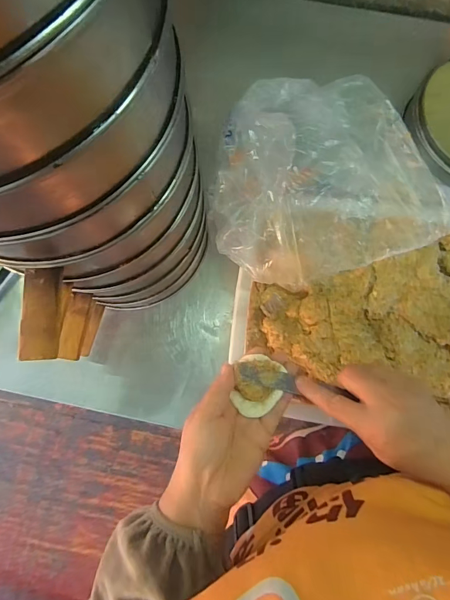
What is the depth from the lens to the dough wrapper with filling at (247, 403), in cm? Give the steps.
Edge pixels: (258, 354), (258, 418)
Actual size across the line of sight ≈ 6.4 cm
Size in pixels = 418 − 354 = 64 px
Focal length ≈ 370 px
Distance from the camera = focal length × actual size ÷ size in pixels = 370 × 6.4 ÷ 64 = 37.0 cm
